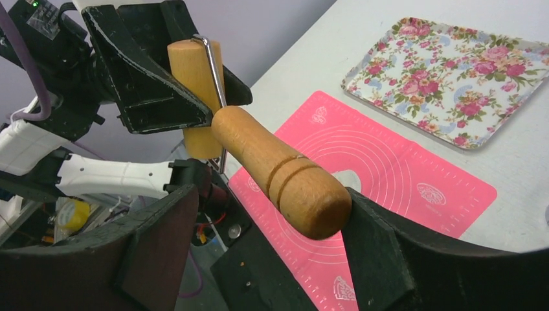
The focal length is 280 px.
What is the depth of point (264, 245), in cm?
52.5
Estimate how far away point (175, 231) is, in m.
0.116
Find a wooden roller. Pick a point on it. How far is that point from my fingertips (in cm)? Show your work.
Where the fingertips would meet: pixel (266, 189), depth ≈ 14.9 cm
Wooden roller: pixel (305, 192), depth ≈ 11.3 cm
Forward = object depth − fingertip depth = 11.3 − 14.9 = -3.6 cm
Right of the fingertips ≈ 1.6 cm
Down from the fingertips ≈ -0.3 cm
Straight-line distance = √(forward² + right² + down²) = √((-3.6)² + 1.6² + (-0.3)²) = 4.0 cm
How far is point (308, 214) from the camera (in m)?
0.111
